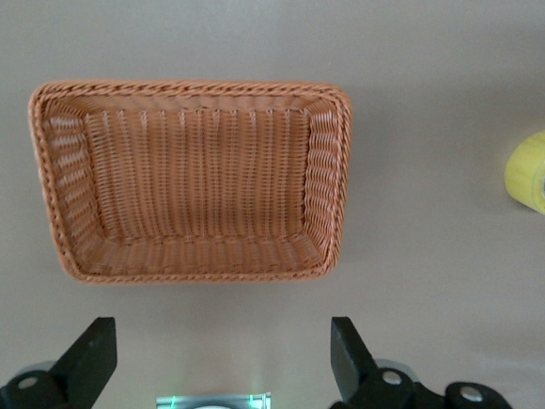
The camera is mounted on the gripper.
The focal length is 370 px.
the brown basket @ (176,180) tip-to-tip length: 342 mm
